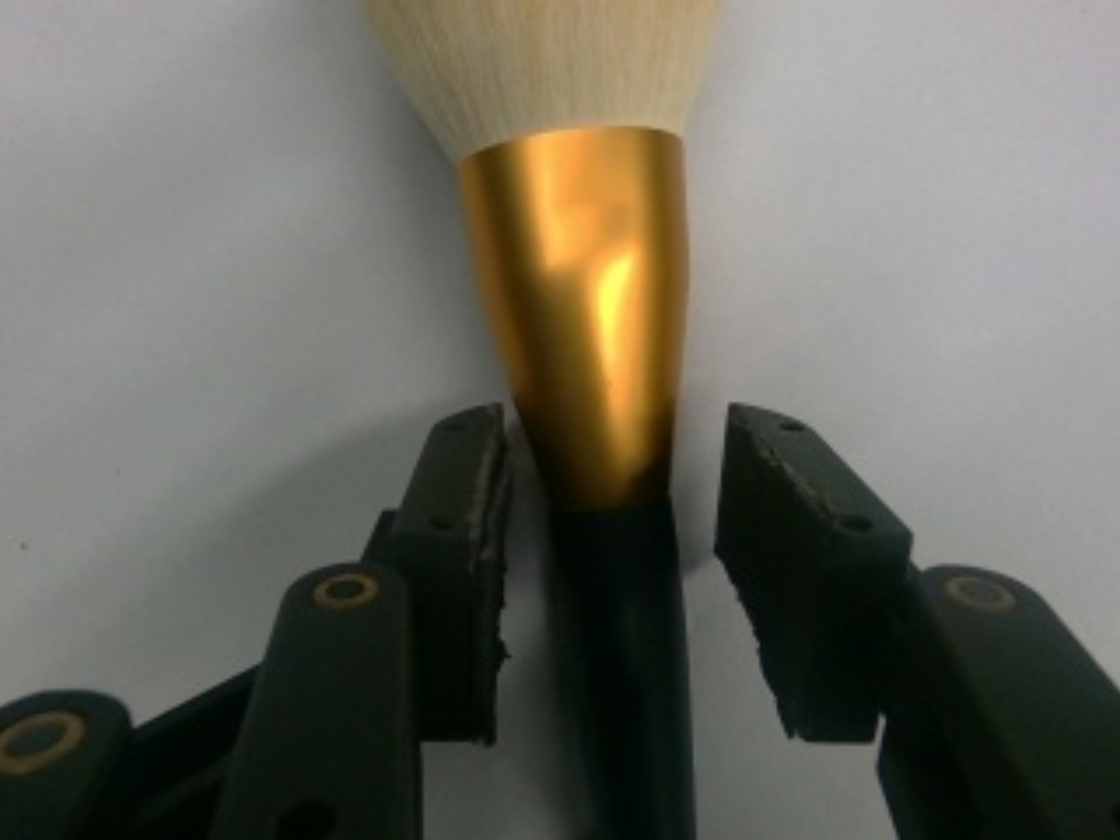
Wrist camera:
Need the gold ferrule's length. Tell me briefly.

The estimated length of the gold ferrule is 4.0 centimetres.

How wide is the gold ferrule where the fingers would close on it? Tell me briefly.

Edge to edge, the gold ferrule spans 2.1 centimetres.

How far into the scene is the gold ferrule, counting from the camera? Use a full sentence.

In camera coordinates, the gold ferrule has a depth of 7.8 centimetres.

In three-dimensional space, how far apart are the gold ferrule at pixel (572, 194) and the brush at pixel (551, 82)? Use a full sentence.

Between the gold ferrule at pixel (572, 194) and the brush at pixel (551, 82), the distance is 1.1 centimetres.

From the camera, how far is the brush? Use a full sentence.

Relative to the camera, the brush sits at a depth of 7.4 centimetres.

